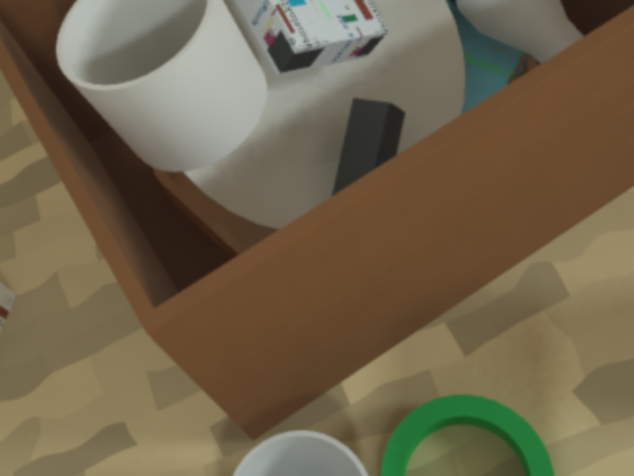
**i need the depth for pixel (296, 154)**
52.9 centimetres

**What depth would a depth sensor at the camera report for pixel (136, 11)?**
45.2 centimetres

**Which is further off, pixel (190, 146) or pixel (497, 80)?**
pixel (497, 80)

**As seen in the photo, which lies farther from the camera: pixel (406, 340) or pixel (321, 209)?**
pixel (406, 340)

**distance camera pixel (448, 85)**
54.1 centimetres

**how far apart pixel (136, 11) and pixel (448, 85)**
21.6 centimetres

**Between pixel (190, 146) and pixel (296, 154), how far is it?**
11.5 centimetres

